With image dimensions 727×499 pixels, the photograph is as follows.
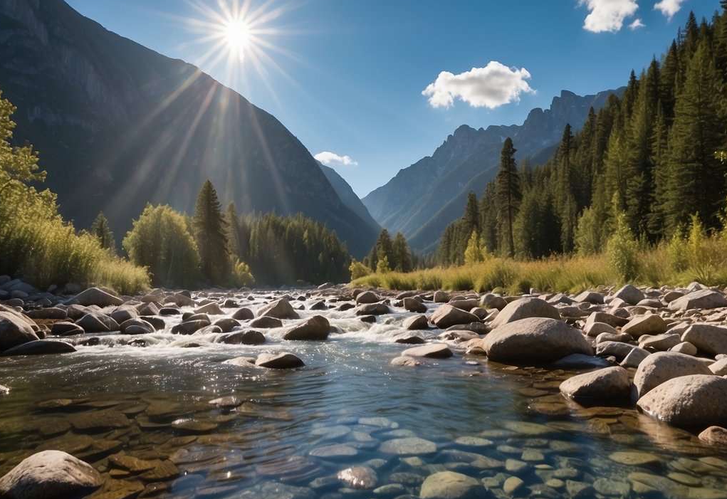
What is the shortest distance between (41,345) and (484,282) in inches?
637

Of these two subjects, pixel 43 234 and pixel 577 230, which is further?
pixel 577 230

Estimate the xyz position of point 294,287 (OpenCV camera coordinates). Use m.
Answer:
(-13.01, 6.99, 75.00)

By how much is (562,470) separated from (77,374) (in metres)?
5.63

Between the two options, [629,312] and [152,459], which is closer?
[152,459]

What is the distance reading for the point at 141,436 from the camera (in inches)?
125

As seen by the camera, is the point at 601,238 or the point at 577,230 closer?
the point at 601,238

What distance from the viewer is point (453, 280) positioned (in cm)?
2163

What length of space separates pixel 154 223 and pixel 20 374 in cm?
3365

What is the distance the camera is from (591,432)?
3.32 meters

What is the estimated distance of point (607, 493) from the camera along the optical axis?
239 centimetres

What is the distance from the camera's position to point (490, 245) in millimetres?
72284

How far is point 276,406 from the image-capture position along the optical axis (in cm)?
402

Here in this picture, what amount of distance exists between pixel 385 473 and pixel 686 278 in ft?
43.5

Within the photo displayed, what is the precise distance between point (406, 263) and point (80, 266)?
60932 mm

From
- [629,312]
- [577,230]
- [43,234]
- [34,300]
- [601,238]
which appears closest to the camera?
[629,312]

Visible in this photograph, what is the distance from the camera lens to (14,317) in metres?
6.94

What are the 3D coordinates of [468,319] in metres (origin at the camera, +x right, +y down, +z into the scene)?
(2.54, 1.71, 9.94)

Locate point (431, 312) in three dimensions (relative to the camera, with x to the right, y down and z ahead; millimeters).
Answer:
(2189, 2035, 13109)

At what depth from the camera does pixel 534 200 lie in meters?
58.6

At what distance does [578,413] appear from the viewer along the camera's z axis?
377cm

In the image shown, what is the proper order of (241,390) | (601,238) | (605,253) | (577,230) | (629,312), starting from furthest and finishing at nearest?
(577,230), (601,238), (605,253), (629,312), (241,390)

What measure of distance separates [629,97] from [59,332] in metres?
70.0
